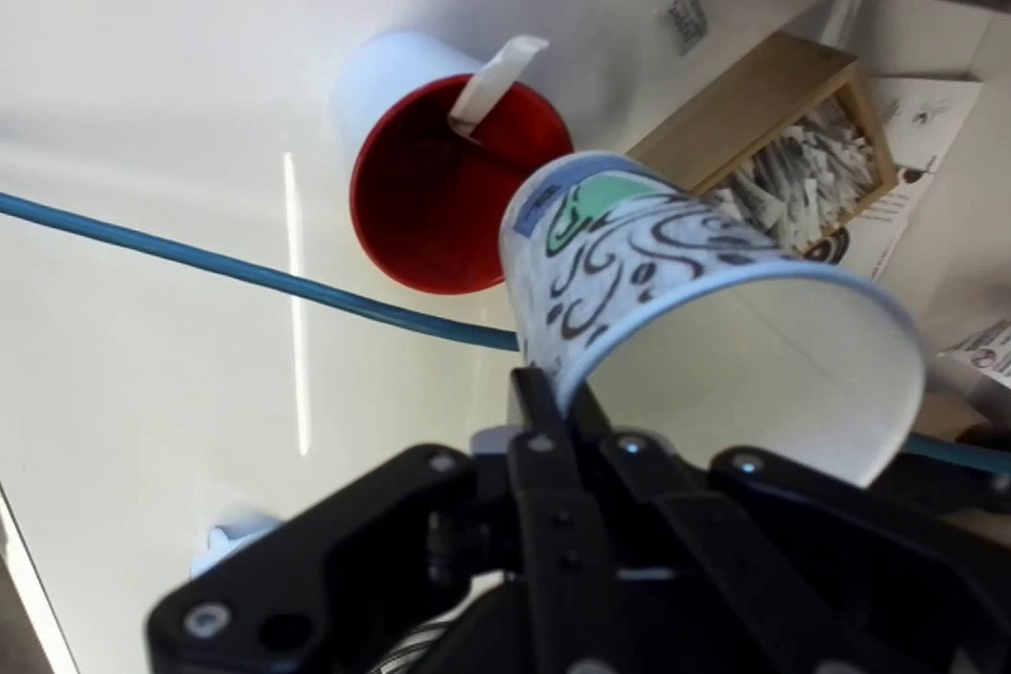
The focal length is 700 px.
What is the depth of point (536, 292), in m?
0.186
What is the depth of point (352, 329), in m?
0.430
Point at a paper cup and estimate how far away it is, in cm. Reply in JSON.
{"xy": [738, 347], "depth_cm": 20.3}
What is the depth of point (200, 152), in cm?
34.8
